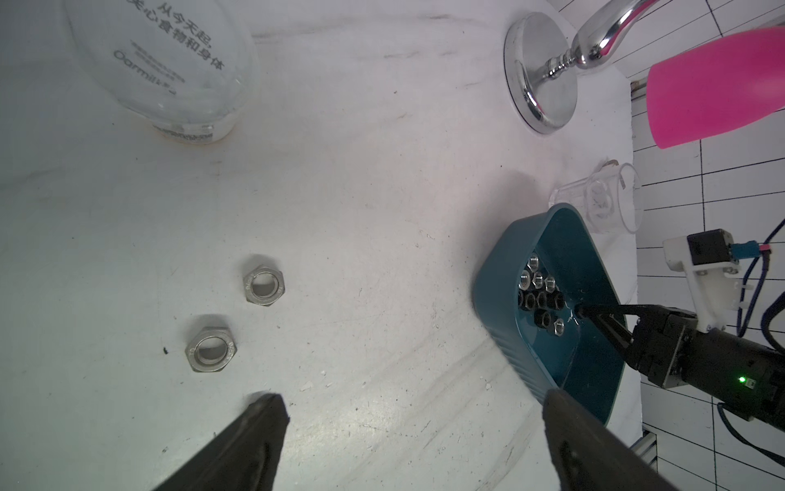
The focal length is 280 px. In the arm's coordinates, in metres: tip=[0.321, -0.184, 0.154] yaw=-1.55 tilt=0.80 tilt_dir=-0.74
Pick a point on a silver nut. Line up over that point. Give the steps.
Silver nut: at (263, 295)
Going straight down, the gripper lands at: (301, 331)
Error right in the picture ≈ -0.027 m
Error up in the picture ≈ 0.026 m
Picture right, in the arm's axes = (cos(yaw), sin(yaw)) = (cos(-1.55), sin(-1.55)) = (0.021, -1.000)
Picture up, in the arm's axes = (-sin(yaw), cos(yaw)) = (1.000, 0.021)
Move = error right × picture right + error up × picture up = -0.027 × (0.021, -1.000) + 0.026 × (1.000, 0.021) = (0.025, 0.028) m
Goal = tip + move = (0.321, -0.184) + (0.025, 0.028) = (0.346, -0.156) m
Length of the move = √(0.025² + 0.028²) = 0.038 m
Lined up before the move (within 0.02 m)? 0.038 ≥ 0.02, so no
